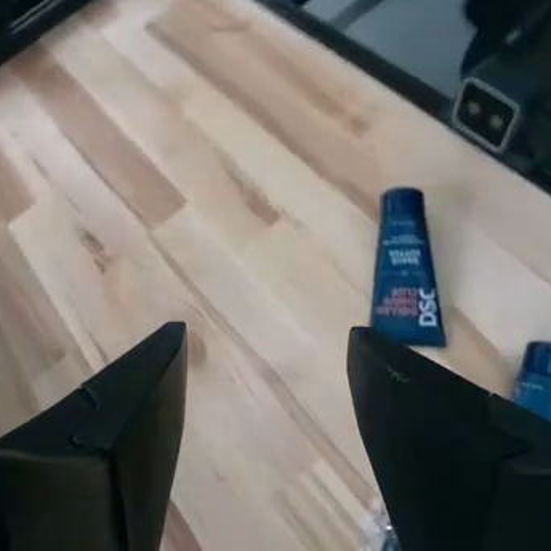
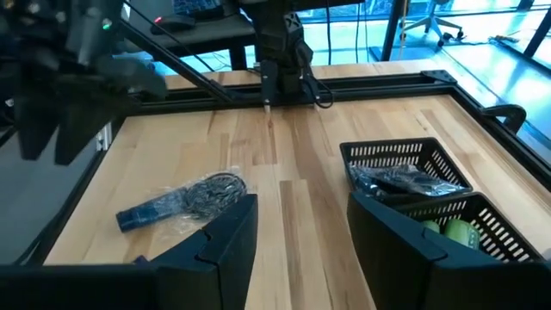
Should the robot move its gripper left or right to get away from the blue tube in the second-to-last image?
Left.

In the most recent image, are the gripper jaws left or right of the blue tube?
Right.

